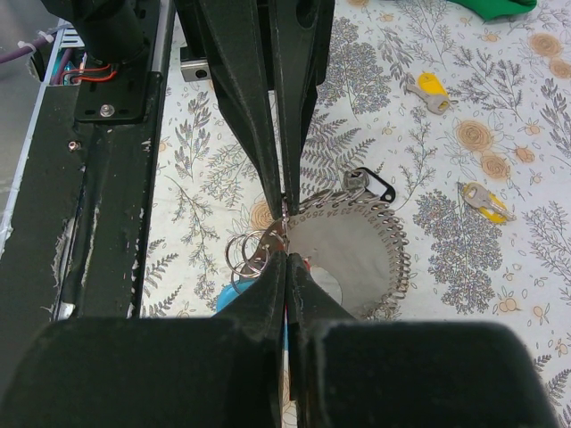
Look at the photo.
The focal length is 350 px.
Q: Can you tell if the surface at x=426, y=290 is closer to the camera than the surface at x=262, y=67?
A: no
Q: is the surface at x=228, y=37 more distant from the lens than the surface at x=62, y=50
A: no
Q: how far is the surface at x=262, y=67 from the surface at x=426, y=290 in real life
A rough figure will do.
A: 25 cm
